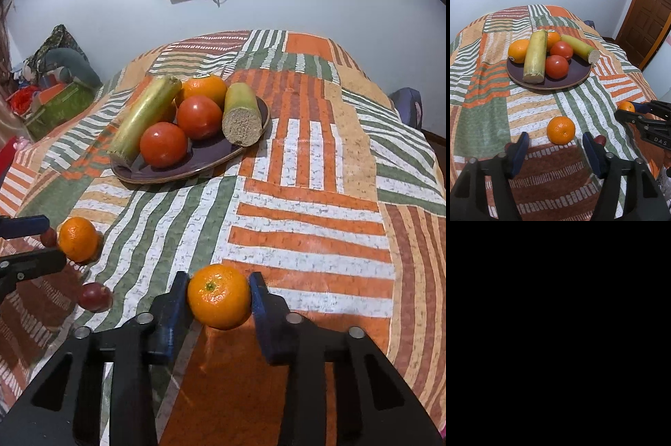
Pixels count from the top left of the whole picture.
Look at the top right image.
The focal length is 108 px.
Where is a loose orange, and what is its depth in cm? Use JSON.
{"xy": [560, 130], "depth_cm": 12.4}
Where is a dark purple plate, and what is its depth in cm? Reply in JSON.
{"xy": [579, 75], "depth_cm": 20.4}
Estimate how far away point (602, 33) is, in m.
1.51
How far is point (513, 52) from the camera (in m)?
0.19
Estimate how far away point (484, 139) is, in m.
0.14
